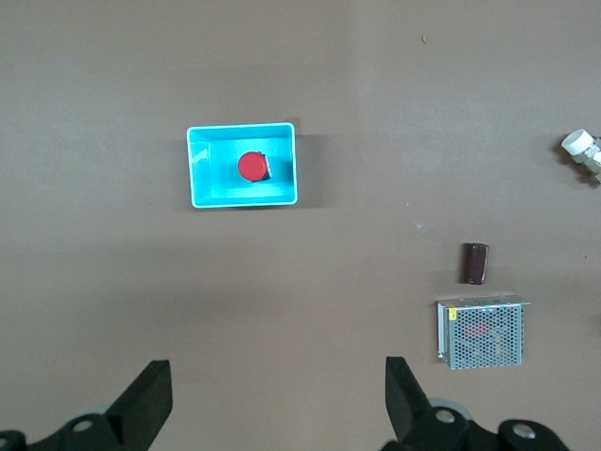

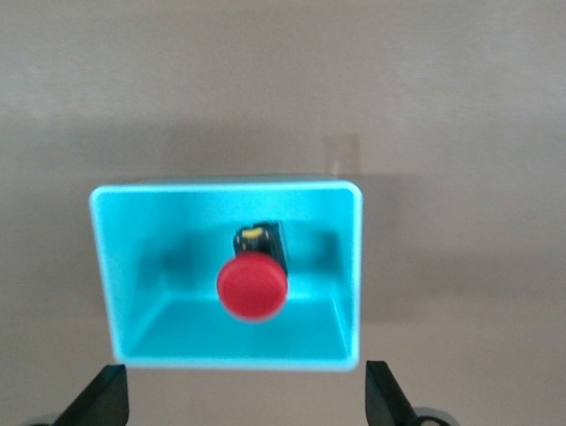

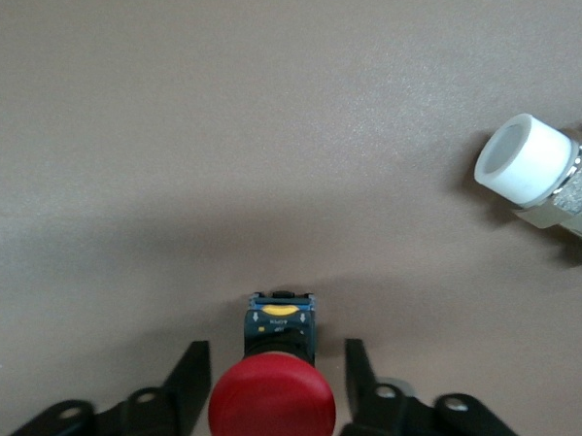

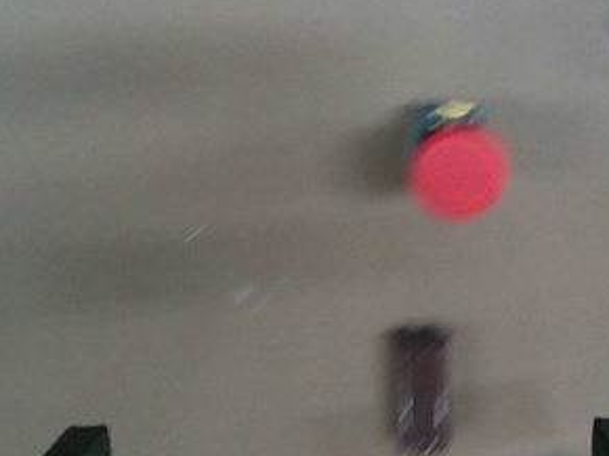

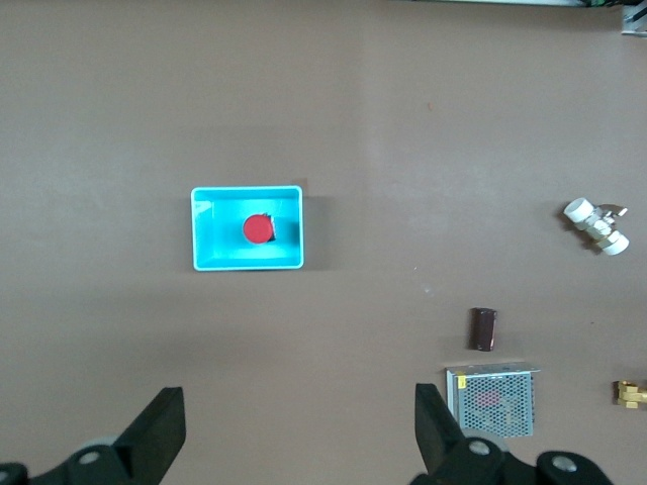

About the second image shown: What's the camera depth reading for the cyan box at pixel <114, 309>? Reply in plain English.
The scene depth at the cyan box at pixel <114, 309> is 0.230 metres.

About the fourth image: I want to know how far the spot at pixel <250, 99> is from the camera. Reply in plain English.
The spot at pixel <250, 99> lies at roughly 0.393 metres from the camera.

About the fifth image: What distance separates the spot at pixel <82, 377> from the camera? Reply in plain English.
The z-distance from the camera to the spot at pixel <82, 377> is 0.581 metres.

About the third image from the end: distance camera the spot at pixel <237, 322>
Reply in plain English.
The z-distance from the camera to the spot at pixel <237, 322> is 0.186 metres.

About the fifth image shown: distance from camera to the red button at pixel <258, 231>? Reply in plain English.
The red button at pixel <258, 231> sits 0.504 metres from the camera.

